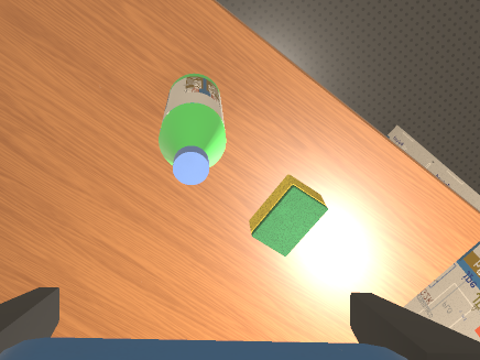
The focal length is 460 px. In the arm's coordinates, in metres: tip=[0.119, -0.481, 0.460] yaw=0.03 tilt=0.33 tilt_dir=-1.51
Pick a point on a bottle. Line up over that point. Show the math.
Bottle: pixel (193, 128)
Spot straight below the gripper: (202, 47)
Offset right in the picture ≈ -0.007 m
Offset up in the picture ≈ -0.042 m
Picture right, in the arm's axes = (cos(yaw), sin(yaw)) = (cos(0.03), sin(0.03)) = (1.000, 0.030)
Picture up, in the arm's axes = (-sin(yaw), cos(yaw)) = (-0.030, 1.000)
Move = offset right * picture right + offset up * picture up = -0.007 * (1.000, 0.030) + (-0.042) * (-0.030, 1.000) = (-0.006, -0.042) m
Target = tip + move = (0.119, -0.481) + (-0.006, -0.042) = (0.113, -0.523) m
Distance to move = sqrt((-0.006)^2 + (-0.042)^2) = 0.042 m
Lined up already (within 0.02 m)? 0.042 >= 0.02, so no
